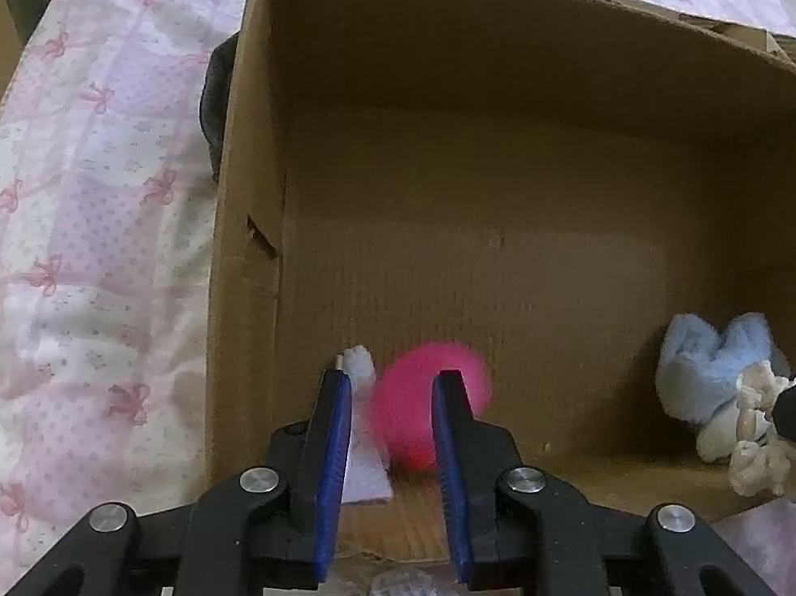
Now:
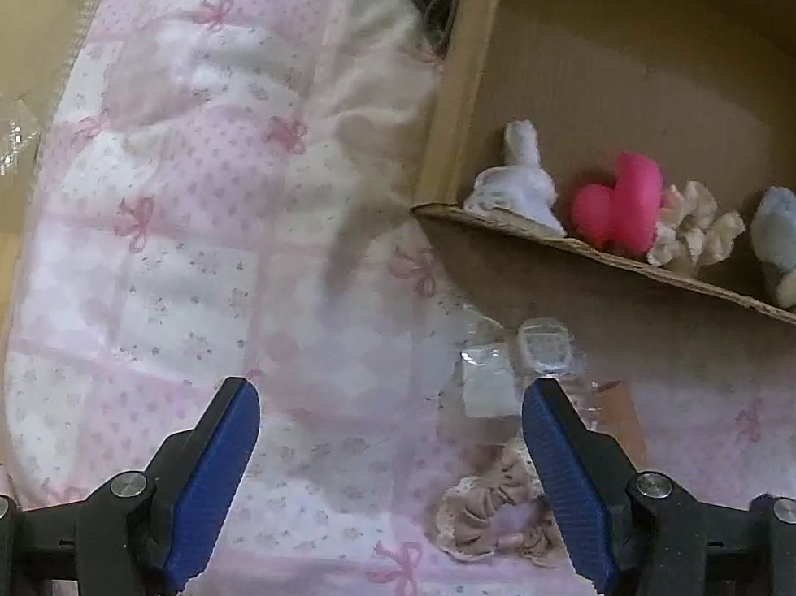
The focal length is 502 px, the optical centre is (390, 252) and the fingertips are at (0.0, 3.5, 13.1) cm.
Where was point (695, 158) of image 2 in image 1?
[576, 321]
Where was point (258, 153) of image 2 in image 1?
[98, 436]
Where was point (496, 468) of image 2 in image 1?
out of view
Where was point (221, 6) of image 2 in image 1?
[51, 264]
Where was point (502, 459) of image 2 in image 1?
out of view
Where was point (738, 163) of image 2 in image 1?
[630, 303]
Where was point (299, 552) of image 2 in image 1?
out of view
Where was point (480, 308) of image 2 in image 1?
[331, 568]
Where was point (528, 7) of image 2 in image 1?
[344, 209]
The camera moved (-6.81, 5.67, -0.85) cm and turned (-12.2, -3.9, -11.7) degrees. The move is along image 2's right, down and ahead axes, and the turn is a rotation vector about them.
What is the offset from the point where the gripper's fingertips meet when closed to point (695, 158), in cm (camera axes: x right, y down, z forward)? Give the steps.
Same point in image 1: (576, 321)
Lens distortion: too large to triangulate
Depth by eye ≈ 24.0 cm
Right of the camera ≈ 17.1 cm
Down from the camera ≈ -5.3 cm
From the fingertips = (right, down, depth) - fingertips = (17.1, -5.3, 24.0) - (0.0, 3.5, 13.1) = (17.1, -8.8, 10.9) cm
Between the fingers? no
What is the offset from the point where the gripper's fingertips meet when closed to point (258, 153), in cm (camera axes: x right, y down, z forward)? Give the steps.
Same point in image 1: (98, 436)
Lens distortion: too large to triangulate
Depth by eye ≈ 21.4 cm
Right of the camera ≈ -5.8 cm
Down from the camera ≈ -4.4 cm
From the fingertips = (right, down, depth) - fingertips = (-5.8, -4.4, 21.4) - (0.0, 3.5, 13.1) = (-5.8, -7.9, 8.3) cm
Between the fingers? no
